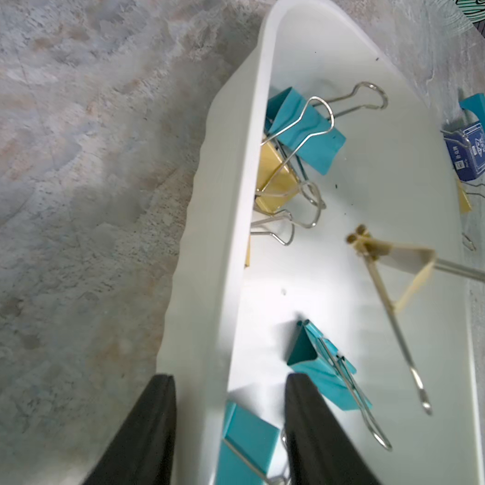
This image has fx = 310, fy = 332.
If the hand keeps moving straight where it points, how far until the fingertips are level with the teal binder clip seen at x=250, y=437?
Roughly 19 mm.
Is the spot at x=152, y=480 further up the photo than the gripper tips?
No.
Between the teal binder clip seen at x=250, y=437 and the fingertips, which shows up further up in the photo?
The fingertips.
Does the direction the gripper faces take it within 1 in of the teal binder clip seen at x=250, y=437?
No.
